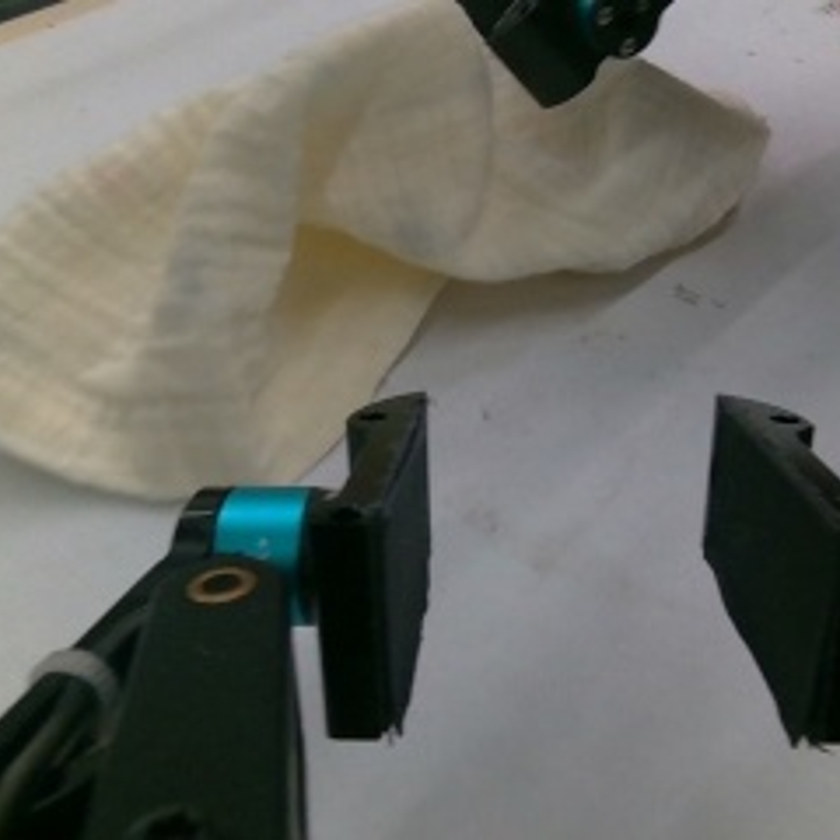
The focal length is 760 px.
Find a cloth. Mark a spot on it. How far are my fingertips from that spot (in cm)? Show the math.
Where the fingertips would meet: at (562, 470), depth ≈ 11.4 cm
Cloth: at (264, 264), depth ≈ 19.0 cm
Forward = object depth - fingertip depth = 19.0 - 11.4 = 7.6 cm
Right of the fingertips ≈ -6.8 cm
Down from the fingertips ≈ -4.6 cm
Distance = √(forward² + right² + down²) = √(7.6² + (-6.8)² + (-4.6)²) = 11.2 cm
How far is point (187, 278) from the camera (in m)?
0.18
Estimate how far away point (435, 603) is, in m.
0.16
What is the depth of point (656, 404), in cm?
19.7
